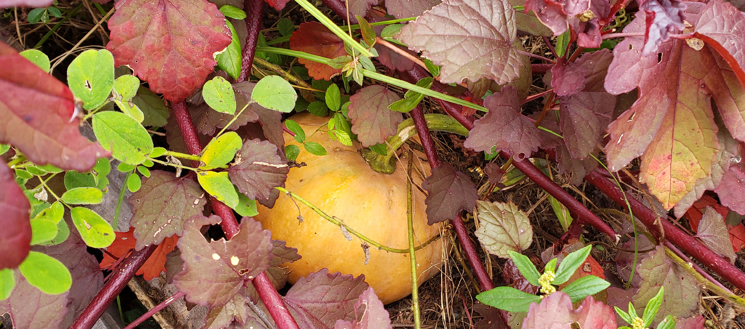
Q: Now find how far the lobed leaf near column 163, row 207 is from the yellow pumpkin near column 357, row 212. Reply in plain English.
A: It's about 24.2 cm.
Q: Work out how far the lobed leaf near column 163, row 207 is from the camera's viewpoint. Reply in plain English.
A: Estimated at 49.1 cm.
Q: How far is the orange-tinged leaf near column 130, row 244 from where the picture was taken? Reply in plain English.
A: About 57.7 cm from the camera.
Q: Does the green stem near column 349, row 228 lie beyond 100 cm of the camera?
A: no
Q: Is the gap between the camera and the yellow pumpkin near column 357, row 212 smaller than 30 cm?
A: no
